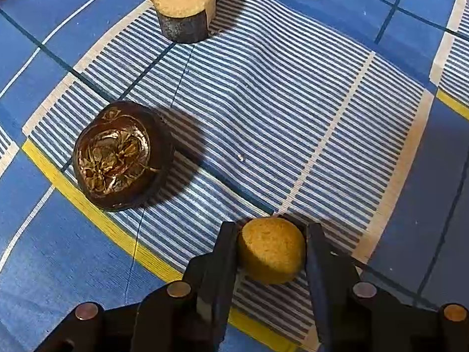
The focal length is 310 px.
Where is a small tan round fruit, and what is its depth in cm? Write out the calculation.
Pixel: (272, 251)
Edge pixels: (272, 216), (272, 285)
Size in the image = 285 - 216 = 69 px
Real size ≈ 2.6 cm
Depth = focal length * real size / size in the image = 310 * 2.6 / 69 = 11.7 cm
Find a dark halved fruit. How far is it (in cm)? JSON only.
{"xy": [121, 156], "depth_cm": 10.7}
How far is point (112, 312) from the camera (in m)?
0.070
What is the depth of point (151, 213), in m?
0.122
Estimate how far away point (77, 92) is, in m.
0.137
